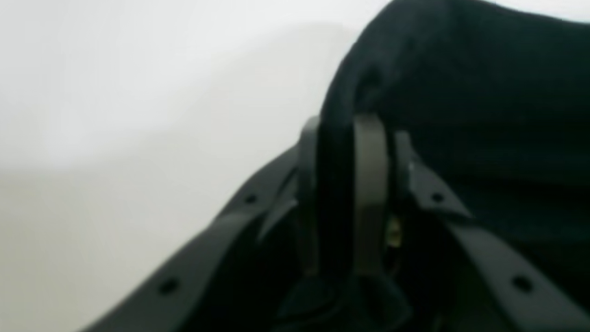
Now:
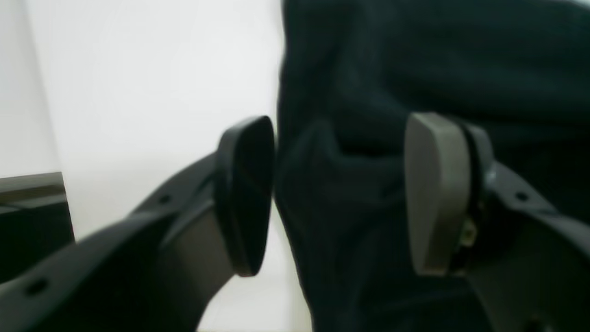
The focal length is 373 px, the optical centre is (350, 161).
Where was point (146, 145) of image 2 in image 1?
[9, 175]
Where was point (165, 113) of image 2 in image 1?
[42, 136]
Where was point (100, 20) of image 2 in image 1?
out of view
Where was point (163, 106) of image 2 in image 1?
[40, 126]
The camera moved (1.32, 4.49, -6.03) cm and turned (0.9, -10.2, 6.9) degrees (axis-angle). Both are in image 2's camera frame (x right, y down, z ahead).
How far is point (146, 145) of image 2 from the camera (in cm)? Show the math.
Match in image 1: (9, 175)
Lens distortion: small
Corrected for the turn = (9, 175) rotated by (-0.9, 10.2, -6.9) degrees = (118, 211)
Disparity in y = 211 - 145 = 66 px
Pixels from centre = 211 - 161 = 50 px
Depth = (focal length · move down - pixels from centre · move ahead) / disparity = (373 · 4.49 - 50 · (-6.03)) / 66 = (1674.77 - (-301.5)) / 66 = 1976.27 / 66 = 29.9 cm
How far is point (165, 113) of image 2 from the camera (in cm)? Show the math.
Match in image 1: (42, 136)
Lens distortion: small
Corrected for the turn = (42, 136) rotated by (-0.9, 10.2, -6.9) degrees = (140, 174)
Disparity in y = 174 - 113 = 61 px
Pixels from centre = 174 - 161 = 13 px
Depth = (focal length · move down - pixels from centre · move ahead) / disparity = (373 · 4.49 - 13 · (-6.03)) / 61 = (1674.77 - (-78.39)) / 61 = 1753.16 / 61 = 28.7 cm
